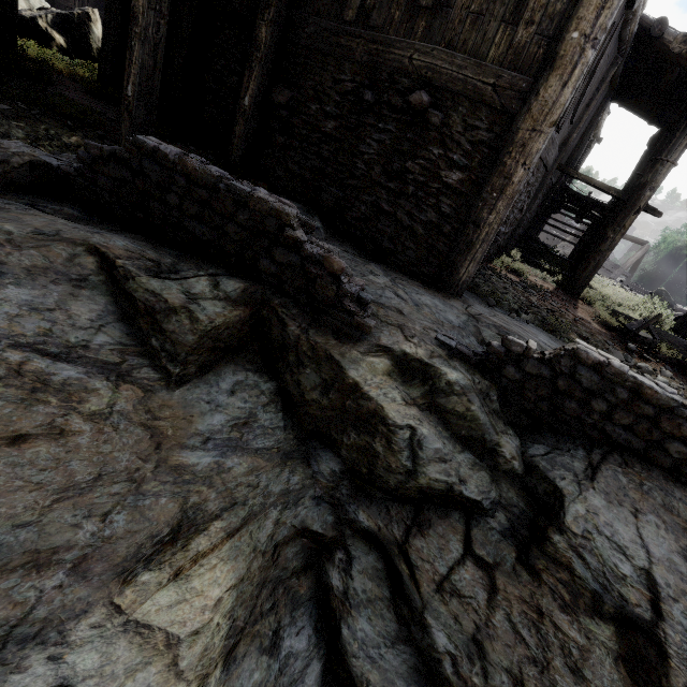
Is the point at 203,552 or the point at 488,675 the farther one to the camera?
the point at 488,675

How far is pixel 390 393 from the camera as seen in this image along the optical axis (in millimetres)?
3264

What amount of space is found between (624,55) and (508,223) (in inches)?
178

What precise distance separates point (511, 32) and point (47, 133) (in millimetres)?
6410

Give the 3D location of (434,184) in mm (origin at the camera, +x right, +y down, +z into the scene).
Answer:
(1415, -2487, 5359)

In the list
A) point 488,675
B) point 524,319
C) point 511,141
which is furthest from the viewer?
point 524,319

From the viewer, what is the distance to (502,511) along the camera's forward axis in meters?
3.31

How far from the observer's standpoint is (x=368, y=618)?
3117mm

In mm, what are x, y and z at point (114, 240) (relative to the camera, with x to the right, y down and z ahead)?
(-2025, -906, 3035)

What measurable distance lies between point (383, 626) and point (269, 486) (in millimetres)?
1643

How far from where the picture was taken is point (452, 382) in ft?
11.6

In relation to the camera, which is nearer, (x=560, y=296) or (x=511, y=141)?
(x=511, y=141)

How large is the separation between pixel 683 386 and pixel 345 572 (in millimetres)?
6382

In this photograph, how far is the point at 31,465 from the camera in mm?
2039

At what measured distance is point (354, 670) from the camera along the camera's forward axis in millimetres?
2910

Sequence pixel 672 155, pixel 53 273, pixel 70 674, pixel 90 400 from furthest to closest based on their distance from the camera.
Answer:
pixel 672 155, pixel 53 273, pixel 90 400, pixel 70 674

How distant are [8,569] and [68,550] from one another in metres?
0.25

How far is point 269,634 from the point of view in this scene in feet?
9.22

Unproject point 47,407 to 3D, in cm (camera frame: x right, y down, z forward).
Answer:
(-191, 41, 222)

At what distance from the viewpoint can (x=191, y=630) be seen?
85.1 inches

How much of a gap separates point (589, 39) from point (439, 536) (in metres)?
5.87

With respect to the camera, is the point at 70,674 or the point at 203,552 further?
the point at 203,552

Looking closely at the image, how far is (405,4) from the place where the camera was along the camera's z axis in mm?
5016
